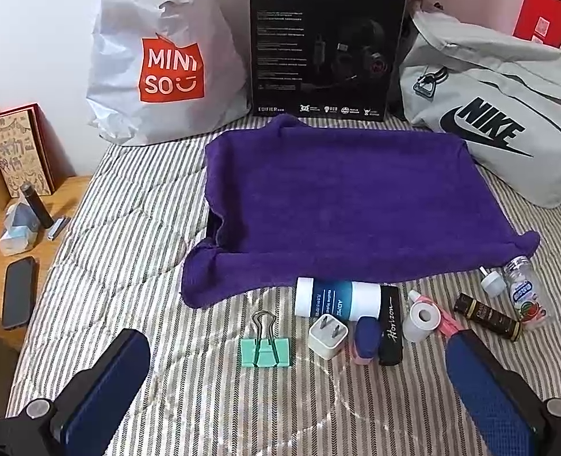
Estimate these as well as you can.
the spot at pixel (168, 284) depth (from camera) (inches): 13.7
3D dist the spot at pixel (168, 284) to the spot at pixel (454, 35) (inches): 18.6
greater camera distance (the spot at pixel (204, 396), the spot at pixel (149, 167)): spot at pixel (149, 167)
the spot at pixel (165, 399) range from camera (inches): 10.6
spatial distance the spot at pixel (204, 396) to the spot at pixel (100, 371) (inches): 8.6
